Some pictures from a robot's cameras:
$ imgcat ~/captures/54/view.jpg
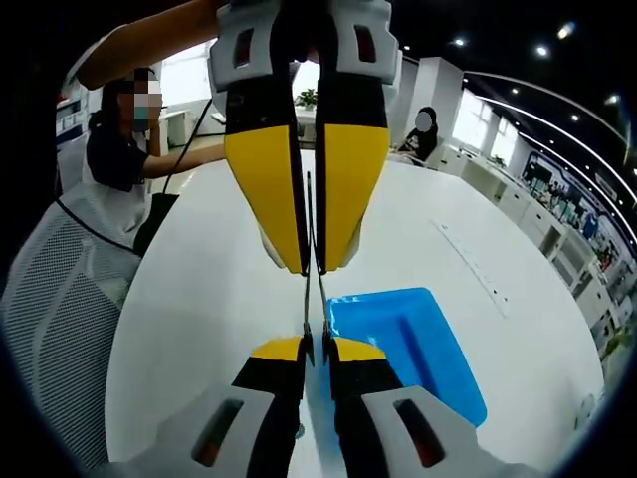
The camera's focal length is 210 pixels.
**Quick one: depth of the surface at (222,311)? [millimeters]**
It's about 209 mm away.

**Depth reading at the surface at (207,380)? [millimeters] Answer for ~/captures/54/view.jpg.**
145 mm or so.

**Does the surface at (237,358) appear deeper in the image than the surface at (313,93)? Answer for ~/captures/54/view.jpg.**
No

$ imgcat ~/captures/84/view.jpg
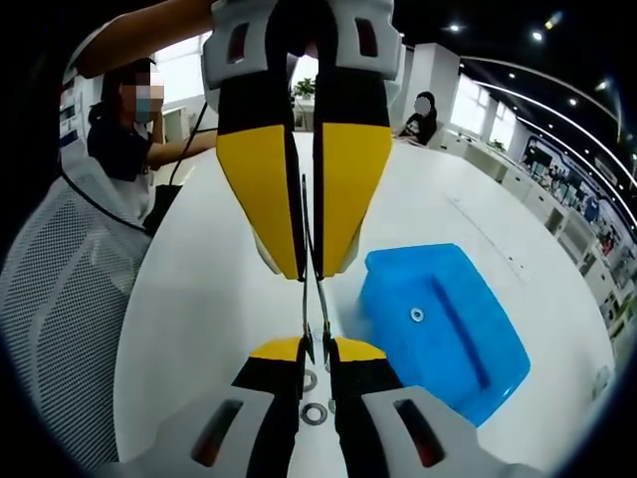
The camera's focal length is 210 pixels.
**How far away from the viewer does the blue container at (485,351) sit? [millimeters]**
143 mm.

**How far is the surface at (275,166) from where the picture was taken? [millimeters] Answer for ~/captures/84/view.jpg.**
It's roughly 53 mm from the lens.

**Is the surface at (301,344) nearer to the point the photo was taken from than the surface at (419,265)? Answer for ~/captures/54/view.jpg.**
Yes

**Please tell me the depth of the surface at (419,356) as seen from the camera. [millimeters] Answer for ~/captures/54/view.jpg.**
I'd say 192 mm.

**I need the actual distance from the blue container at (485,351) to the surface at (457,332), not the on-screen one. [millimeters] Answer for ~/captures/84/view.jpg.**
Looks like 41 mm.

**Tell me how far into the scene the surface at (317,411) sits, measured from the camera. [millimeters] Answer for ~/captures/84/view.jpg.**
Roughly 119 mm.

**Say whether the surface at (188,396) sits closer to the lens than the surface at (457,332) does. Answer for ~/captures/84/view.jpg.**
Yes

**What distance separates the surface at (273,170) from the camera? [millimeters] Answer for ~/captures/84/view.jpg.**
Roughly 53 mm from the viewpoint.

